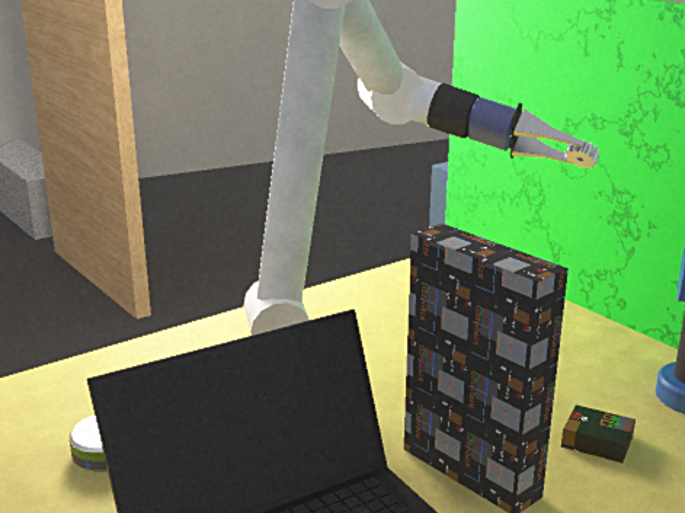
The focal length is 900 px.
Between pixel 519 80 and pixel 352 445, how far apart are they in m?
0.758

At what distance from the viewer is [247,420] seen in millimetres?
1007

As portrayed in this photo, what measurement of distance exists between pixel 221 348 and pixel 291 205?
0.811ft

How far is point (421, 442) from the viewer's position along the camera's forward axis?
110.8 centimetres

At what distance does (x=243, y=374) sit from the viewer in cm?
100.9

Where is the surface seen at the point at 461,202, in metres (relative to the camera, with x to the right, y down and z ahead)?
(0.228, -0.103, 1.721)

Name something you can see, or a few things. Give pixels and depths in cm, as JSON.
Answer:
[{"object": "laptop", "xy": [271, 494], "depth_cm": 101.5}, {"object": "box", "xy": [598, 433], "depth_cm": 112.0}, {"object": "gear", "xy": [582, 154], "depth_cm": 124.2}]

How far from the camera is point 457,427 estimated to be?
1.050 meters

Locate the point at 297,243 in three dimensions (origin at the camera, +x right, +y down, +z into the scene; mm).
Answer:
(-59, -17, 1191)

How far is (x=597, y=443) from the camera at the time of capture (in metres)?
1.116

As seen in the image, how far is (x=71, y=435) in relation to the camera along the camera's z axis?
43.82 inches

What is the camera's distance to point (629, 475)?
42.72 inches

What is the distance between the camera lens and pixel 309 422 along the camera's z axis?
104.3 centimetres
